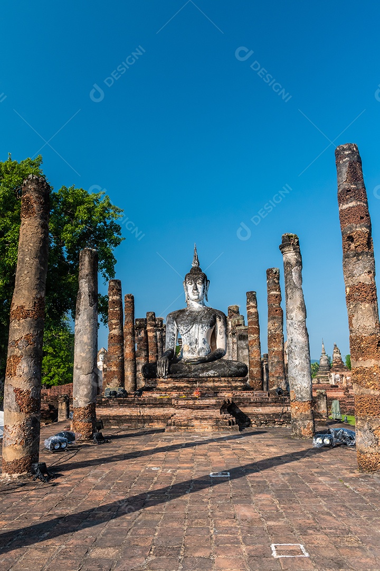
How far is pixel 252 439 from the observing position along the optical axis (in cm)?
1023

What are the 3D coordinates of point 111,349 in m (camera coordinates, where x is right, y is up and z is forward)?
(-3.37, -2.74, 18.95)

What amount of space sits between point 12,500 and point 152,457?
3017 mm

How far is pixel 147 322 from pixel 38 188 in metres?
22.6

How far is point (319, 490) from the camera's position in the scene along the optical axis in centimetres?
579

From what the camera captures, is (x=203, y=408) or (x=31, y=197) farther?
(x=203, y=408)

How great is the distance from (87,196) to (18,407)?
1530 cm

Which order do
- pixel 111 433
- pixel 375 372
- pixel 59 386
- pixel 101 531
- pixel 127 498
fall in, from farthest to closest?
pixel 59 386 > pixel 111 433 > pixel 375 372 > pixel 127 498 > pixel 101 531

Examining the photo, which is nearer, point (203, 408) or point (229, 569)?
point (229, 569)

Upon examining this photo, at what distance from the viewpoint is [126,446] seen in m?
9.48

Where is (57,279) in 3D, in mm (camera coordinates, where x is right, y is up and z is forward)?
(-5654, 236, 18766)

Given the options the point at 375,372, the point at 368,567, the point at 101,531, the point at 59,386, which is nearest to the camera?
the point at 368,567

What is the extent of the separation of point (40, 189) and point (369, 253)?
5817 millimetres

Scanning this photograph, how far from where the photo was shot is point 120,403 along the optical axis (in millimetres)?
13891

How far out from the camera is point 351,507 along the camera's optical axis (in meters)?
5.06

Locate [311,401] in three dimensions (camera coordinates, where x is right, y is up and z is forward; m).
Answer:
(2.86, -2.72, 10.35)

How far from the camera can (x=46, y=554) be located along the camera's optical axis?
3889mm

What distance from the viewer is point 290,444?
9484mm

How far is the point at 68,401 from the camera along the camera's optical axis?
1748 cm

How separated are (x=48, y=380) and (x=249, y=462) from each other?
86.9 ft

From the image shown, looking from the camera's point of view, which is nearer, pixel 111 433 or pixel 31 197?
pixel 31 197

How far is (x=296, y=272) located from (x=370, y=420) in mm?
4874

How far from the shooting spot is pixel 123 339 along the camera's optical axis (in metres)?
21.1
